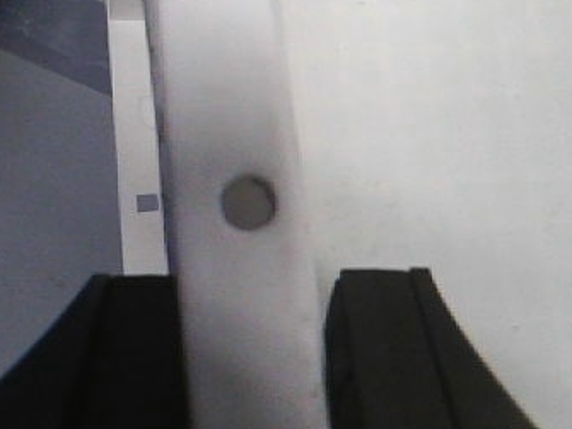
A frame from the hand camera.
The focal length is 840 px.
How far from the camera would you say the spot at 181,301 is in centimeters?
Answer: Roughly 9cm
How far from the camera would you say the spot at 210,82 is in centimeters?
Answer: Roughly 9cm
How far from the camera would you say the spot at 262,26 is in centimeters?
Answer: Roughly 9cm
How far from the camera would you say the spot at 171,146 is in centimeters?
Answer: Roughly 9cm
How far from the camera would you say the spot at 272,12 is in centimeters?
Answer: Roughly 9cm
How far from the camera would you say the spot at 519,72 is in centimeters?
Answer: Roughly 34cm
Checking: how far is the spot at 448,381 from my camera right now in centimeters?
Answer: Roughly 9cm
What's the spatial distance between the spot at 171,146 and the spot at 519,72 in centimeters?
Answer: Roughly 28cm
